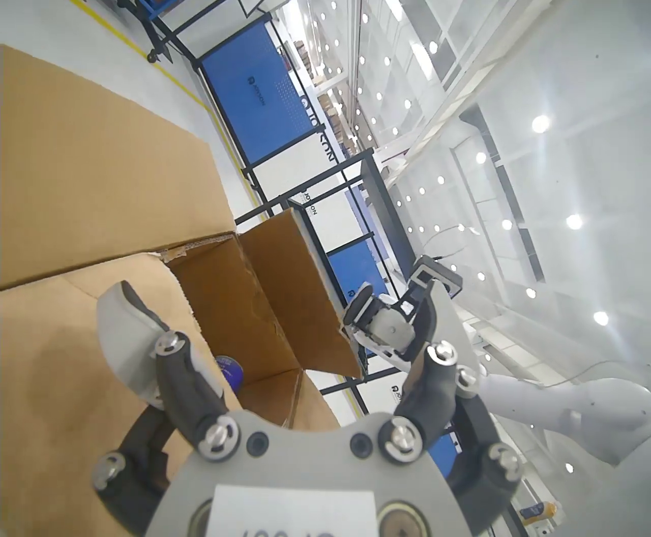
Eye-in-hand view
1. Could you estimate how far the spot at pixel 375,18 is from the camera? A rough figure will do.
368 cm
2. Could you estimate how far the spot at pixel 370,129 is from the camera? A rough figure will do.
485 cm
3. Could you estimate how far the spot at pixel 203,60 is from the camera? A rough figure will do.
280 cm
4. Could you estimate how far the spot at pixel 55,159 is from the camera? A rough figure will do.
12 cm
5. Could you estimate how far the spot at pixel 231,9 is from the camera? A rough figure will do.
238 cm
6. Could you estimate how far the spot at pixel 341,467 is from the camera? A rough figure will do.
5 cm
